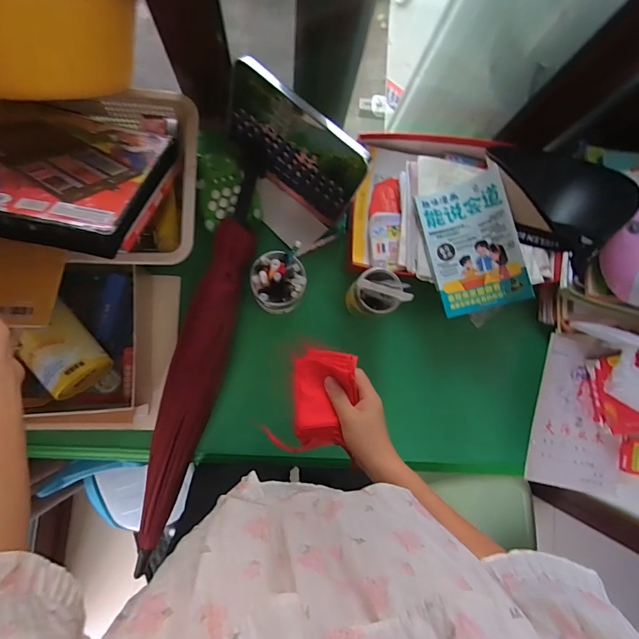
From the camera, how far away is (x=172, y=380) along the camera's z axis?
61.1 cm

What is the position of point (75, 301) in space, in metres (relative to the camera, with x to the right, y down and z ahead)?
(-0.381, -0.028, 0.598)

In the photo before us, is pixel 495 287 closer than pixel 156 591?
No

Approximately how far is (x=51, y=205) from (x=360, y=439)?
433 millimetres

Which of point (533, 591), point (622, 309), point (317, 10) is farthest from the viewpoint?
point (622, 309)

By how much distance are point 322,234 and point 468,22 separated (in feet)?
1.35

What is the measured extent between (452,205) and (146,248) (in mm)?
498

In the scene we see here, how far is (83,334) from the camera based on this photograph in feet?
1.84

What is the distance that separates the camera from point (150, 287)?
0.65 meters

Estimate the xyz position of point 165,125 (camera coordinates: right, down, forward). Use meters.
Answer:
(-0.240, -0.303, 0.596)

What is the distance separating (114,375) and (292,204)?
0.42 meters

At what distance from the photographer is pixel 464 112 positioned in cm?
80.4

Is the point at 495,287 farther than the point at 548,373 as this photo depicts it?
No

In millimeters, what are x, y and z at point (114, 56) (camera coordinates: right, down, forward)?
(-282, -361, 526)

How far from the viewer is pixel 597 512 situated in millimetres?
767

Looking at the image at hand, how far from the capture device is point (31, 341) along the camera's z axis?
0.54 meters

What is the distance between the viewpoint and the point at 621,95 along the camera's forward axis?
0.62 meters

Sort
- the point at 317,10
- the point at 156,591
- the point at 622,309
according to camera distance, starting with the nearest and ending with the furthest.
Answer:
the point at 156,591 → the point at 317,10 → the point at 622,309

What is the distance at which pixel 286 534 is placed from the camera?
0.28 metres

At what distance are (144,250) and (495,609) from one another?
610 millimetres

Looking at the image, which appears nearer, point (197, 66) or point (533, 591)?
point (533, 591)

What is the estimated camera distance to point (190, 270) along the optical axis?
0.66m

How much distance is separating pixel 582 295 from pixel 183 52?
70.2cm
